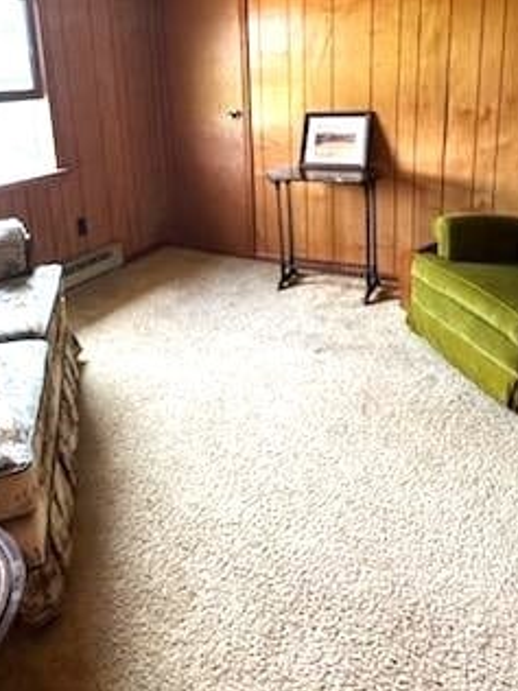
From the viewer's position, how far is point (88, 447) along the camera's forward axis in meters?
2.25

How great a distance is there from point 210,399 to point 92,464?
55 cm

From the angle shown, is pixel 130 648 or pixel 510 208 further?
pixel 510 208

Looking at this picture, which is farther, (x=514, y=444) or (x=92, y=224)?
(x=92, y=224)

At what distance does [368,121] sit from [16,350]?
2346mm

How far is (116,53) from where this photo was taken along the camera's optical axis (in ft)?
11.2

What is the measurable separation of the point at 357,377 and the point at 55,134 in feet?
7.19

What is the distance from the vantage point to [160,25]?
3.61m

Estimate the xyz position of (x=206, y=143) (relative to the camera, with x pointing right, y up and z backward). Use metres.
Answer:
(-0.37, 1.45, -3.87)

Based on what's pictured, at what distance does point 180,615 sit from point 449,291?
1.63m

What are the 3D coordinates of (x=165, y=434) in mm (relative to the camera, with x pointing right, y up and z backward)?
(-365, -306, -2301)

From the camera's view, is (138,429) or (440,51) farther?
(440,51)

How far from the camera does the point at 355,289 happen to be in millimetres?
3517

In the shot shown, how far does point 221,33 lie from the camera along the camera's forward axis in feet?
11.2

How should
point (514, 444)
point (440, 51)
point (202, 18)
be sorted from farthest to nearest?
point (202, 18) > point (440, 51) > point (514, 444)

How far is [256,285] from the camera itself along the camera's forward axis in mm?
3622

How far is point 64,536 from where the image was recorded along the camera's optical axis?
5.87ft

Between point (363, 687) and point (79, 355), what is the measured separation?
1847mm

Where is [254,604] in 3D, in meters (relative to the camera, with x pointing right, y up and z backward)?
(-0.02, -0.62, -1.67)

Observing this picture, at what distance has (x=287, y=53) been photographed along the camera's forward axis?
3.28 m

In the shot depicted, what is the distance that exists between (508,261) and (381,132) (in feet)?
3.46

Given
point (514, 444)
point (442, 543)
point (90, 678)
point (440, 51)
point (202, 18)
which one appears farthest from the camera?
point (202, 18)

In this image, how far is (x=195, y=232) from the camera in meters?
4.26
